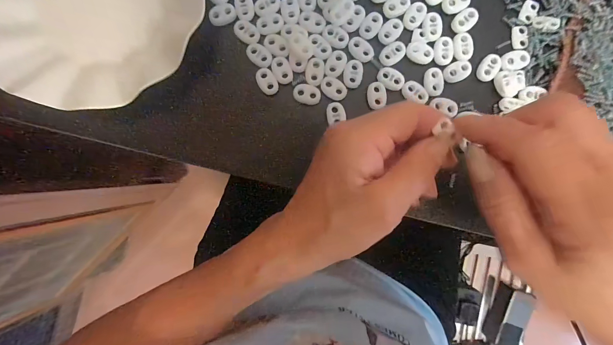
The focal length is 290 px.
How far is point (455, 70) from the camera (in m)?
0.231
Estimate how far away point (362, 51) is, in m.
0.233
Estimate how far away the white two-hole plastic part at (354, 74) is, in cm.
23.4
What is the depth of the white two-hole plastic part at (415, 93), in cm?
23.4
